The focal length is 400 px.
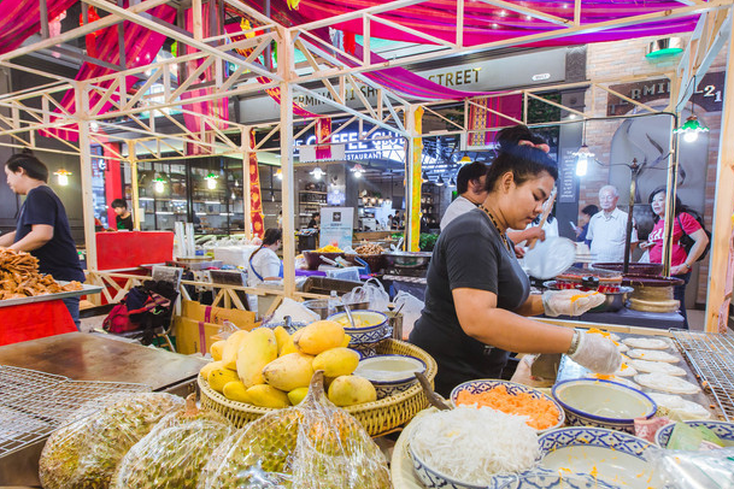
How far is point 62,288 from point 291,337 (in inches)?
112

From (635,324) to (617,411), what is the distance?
6.15 feet

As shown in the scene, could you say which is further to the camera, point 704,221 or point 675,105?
point 704,221

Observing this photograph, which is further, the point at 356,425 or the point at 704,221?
the point at 704,221

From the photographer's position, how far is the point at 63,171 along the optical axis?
12.9 meters

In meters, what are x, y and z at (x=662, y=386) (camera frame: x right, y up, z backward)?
(1.13, -0.54, -1.42)

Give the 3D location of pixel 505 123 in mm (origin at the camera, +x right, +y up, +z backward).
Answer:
(2775, 2384, -7941)

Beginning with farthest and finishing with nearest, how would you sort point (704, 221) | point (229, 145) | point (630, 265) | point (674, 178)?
point (229, 145) > point (704, 221) > point (674, 178) > point (630, 265)

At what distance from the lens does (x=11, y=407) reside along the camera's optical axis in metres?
1.28

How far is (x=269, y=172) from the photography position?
57.6 ft

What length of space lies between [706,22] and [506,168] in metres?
3.27

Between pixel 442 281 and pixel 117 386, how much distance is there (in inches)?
50.8

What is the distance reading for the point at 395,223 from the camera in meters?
15.5

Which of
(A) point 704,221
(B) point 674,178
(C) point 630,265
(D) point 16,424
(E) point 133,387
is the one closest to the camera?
(D) point 16,424

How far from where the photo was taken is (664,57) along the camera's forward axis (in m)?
7.60

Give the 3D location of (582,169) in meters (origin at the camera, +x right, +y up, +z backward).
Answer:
(4.44, 1.53, -8.04)

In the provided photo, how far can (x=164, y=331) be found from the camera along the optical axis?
499cm

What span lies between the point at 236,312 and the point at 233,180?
13590mm

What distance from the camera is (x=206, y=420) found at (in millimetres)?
1002

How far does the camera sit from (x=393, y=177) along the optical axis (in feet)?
62.3

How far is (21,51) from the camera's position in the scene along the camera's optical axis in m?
4.29

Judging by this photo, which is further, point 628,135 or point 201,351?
point 628,135

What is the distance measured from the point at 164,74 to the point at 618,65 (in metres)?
8.36
